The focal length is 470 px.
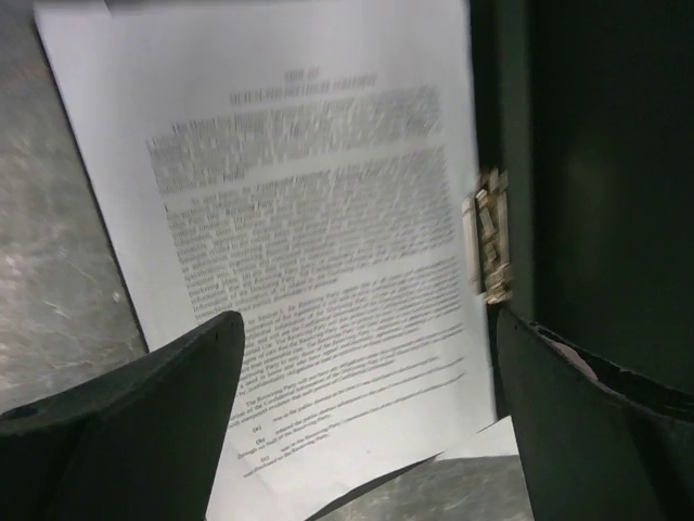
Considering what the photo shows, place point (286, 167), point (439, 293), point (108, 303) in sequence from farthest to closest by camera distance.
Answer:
1. point (439, 293)
2. point (286, 167)
3. point (108, 303)

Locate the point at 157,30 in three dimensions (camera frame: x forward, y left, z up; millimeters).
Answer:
(206, 81, 99)

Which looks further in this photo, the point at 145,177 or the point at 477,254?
the point at 477,254

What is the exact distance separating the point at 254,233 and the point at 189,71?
82 millimetres

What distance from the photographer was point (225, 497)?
0.276m

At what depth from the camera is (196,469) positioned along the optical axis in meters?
0.110

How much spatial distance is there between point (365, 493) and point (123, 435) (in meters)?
0.284

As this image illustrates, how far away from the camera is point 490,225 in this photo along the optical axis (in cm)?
31.4

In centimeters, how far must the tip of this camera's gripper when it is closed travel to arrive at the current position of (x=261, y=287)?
12.0

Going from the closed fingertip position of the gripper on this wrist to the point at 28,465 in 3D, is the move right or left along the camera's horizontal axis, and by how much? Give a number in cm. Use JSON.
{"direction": "left", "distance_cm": 4.5}

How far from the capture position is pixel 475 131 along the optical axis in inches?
11.46

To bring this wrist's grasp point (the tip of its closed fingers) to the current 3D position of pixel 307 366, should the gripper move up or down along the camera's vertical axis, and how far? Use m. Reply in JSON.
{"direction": "down", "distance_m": 0.044}

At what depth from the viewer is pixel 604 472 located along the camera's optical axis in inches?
3.03

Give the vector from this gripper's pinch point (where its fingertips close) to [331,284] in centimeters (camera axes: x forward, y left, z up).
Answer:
(12.5, 1.6, 0.5)

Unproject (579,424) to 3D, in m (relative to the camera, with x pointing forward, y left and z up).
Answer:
(0.087, -0.045, -0.031)

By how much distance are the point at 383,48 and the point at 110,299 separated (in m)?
0.189

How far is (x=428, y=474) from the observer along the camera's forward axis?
13.64 inches

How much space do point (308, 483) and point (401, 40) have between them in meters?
0.273

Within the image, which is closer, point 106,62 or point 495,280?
point 106,62

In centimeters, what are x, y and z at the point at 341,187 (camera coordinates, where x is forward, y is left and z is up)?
(26.2, 0.3, 4.1)

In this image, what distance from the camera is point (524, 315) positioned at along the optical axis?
34.1 cm

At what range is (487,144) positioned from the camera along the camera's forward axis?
0.975 ft

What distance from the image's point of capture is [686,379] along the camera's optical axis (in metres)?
0.250

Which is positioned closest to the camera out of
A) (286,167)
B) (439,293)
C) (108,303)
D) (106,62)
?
(106,62)

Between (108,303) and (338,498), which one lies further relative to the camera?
(338,498)

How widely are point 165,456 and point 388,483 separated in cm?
27.4
